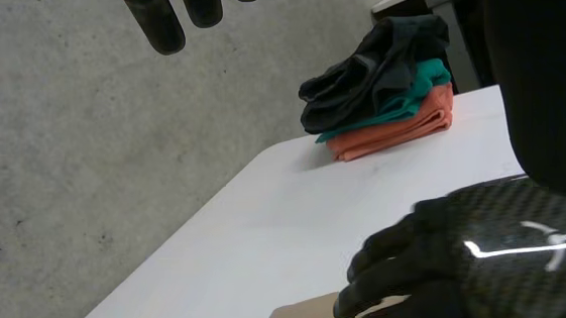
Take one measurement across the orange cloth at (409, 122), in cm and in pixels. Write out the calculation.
Physical size ≈ 21.2 cm
Endpoints: (337, 160), (452, 101)
Size in pixels = √((452 − 337)² + (160 − 101)²) = 129 px
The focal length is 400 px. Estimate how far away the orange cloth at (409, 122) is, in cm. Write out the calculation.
Depth = focal length × physical size ÷ size in pixels = 400 × 21.2 ÷ 129 = 65.7 cm
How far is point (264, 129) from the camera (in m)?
1.00
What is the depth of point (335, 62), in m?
1.38
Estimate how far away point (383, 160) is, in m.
0.61
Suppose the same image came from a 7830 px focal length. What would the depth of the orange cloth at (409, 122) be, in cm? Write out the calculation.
Depth = focal length × physical size ÷ size in pixels = 7830 × 21.2 ÷ 129 = 1286.8 cm
